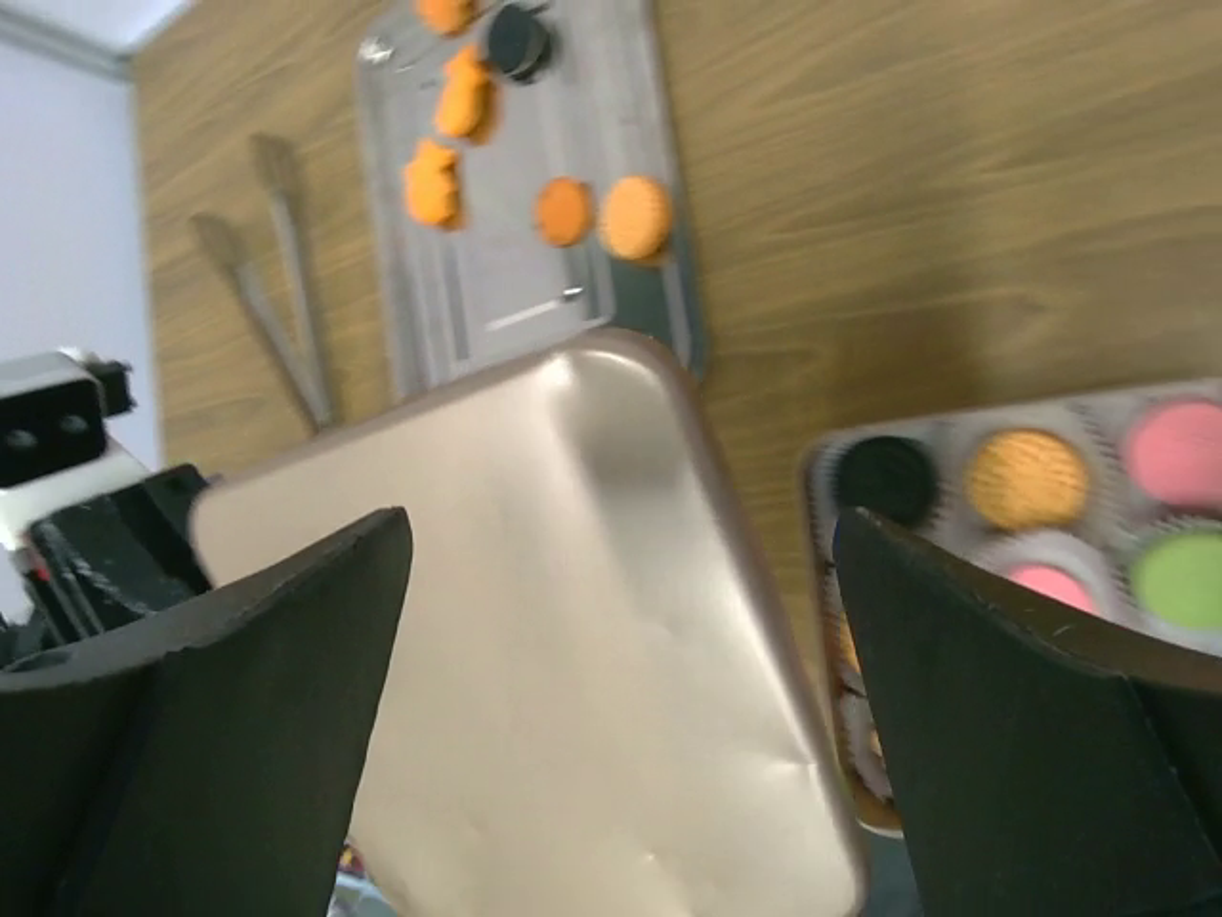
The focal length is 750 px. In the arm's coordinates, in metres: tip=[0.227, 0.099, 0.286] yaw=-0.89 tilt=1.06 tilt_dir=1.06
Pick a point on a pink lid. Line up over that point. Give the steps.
Pink lid: pixel (1173, 449)
Where the gripper would land: (699, 539)
Gap right in the picture: about 0.102 m
Gap up in the picture: about 0.029 m
Picture right, in the arm's axes = (cos(yaw), sin(yaw)) = (cos(-0.89), sin(-0.89)) = (0.629, -0.777)
Picture up, in the arm's axes = (-sin(yaw), cos(yaw)) = (0.777, 0.629)
Move = gap right * picture right + gap up * picture up = 0.102 * (0.629, -0.777) + 0.029 * (0.777, 0.629) = (0.087, -0.061) m
Target = tip + move = (0.227, 0.099) + (0.087, -0.061) = (0.314, 0.038) m
Length of the move = sqrt(0.087^2 + (-0.061)^2) = 0.106 m
Lined up before moving (within 0.02 m)? 0.106 >= 0.02, so no
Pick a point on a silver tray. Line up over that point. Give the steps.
Silver tray: pixel (482, 295)
Where the gripper would land: (699, 539)
Gap right in the picture: about -0.293 m
Gap up in the picture: about 0.159 m
Picture right, in the arm's axes = (cos(yaw), sin(yaw)) = (cos(-0.89), sin(-0.89)) = (0.629, -0.777)
Picture up, in the arm's axes = (-sin(yaw), cos(yaw)) = (0.777, 0.629)
Move = gap right * picture right + gap up * picture up = -0.293 * (0.629, -0.777) + 0.159 * (0.777, 0.629) = (-0.061, 0.328) m
Target = tip + move = (0.227, 0.099) + (-0.061, 0.328) = (0.166, 0.427) m
Length of the move = sqrt((-0.061)^2 + 0.328^2) = 0.334 m
Lined up before moving (within 0.02 m)? 0.334 >= 0.02, so no
